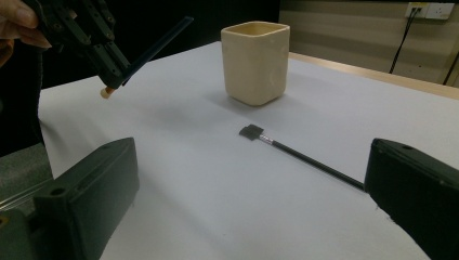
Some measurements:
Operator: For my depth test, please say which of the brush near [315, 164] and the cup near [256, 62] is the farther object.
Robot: cup
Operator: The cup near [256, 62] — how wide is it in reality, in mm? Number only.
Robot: 97
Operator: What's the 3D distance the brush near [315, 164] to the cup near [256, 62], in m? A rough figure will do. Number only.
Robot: 0.16
